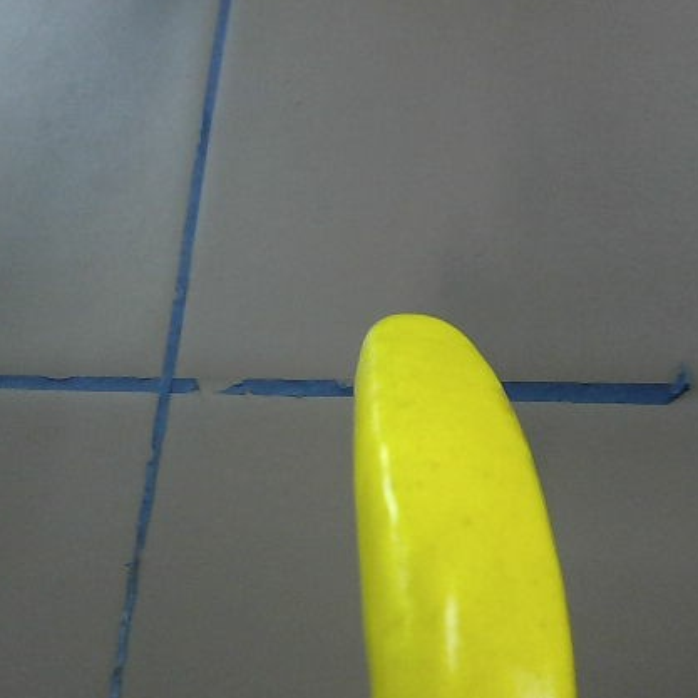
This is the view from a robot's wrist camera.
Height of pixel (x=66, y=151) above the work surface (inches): 0.0
